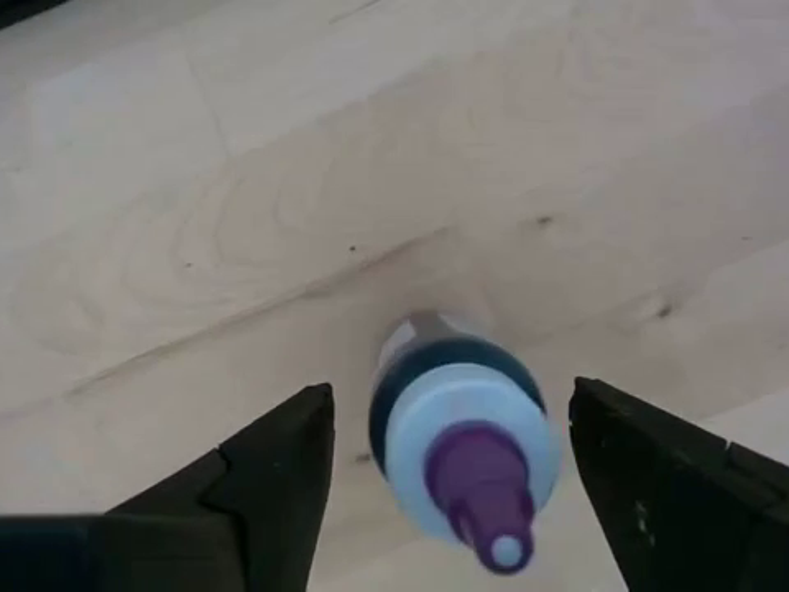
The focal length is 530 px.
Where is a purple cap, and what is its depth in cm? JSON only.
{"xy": [477, 461], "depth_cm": 7.6}
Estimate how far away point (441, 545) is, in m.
0.18
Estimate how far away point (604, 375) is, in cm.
18.1
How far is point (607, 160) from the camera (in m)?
0.18
